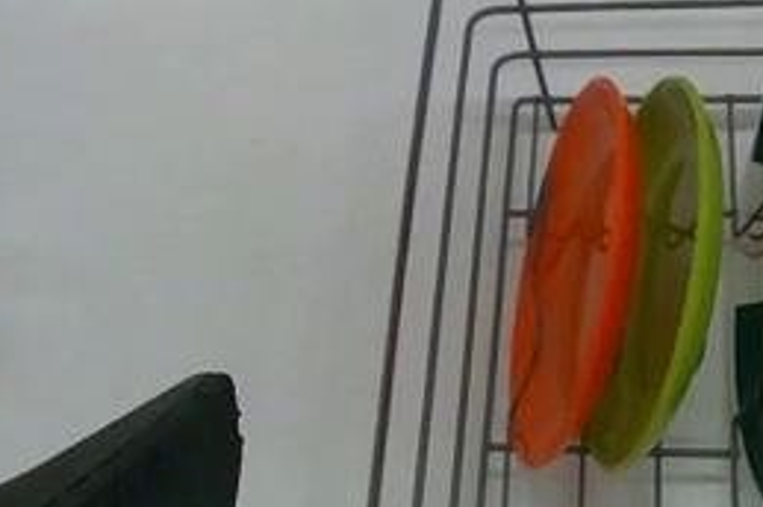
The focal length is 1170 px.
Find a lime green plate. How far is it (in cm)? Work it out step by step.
Position in the image: (681, 240)
Endpoints: (635, 459), (694, 93)
Span in pixels = √((694 - 635)² + (459 - 93)²) = 371 px
Real span ≈ 13.0 cm
Depth = focal length × real span / span in pixels = 1170 × 13.0 / 371 = 41.0 cm
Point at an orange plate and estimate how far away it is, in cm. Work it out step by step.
Position in the image: (581, 246)
Endpoints: (543, 465), (612, 88)
Span in pixels = √((612 - 543)² + (465 - 88)²) = 383 px
Real span ≈ 14.0 cm
Depth = focal length × real span / span in pixels = 1170 × 14.0 / 383 = 42.8 cm
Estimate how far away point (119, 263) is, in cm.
55.5
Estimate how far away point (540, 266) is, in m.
0.477
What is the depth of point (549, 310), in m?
0.449
